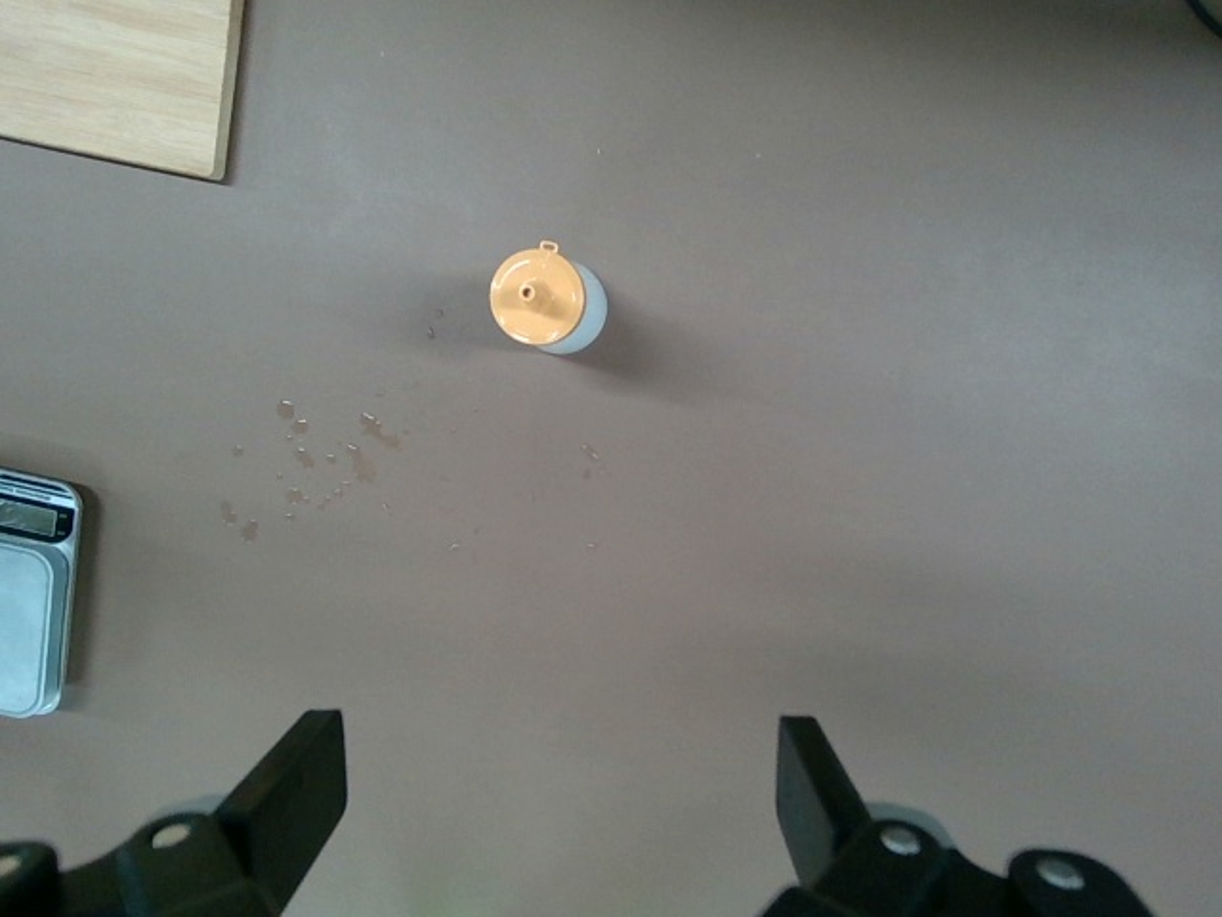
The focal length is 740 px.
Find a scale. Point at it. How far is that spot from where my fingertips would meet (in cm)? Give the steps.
Where the fingertips would meet: pixel (567, 731), depth ≈ 16.4 cm
Scale: pixel (41, 507), depth ≈ 58.7 cm
Forward = object depth − fingertip depth = 58.7 − 16.4 = 42.3 cm
Right of the fingertips ≈ -45.0 cm
Down from the fingertips ≈ -2.4 cm
Straight-line distance = √(forward² + right² + down²) = √(42.3² + (-45.0)² + (-2.4)²) = 61.8 cm
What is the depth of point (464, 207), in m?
0.560
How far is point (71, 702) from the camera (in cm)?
63.7
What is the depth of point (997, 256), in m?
0.554
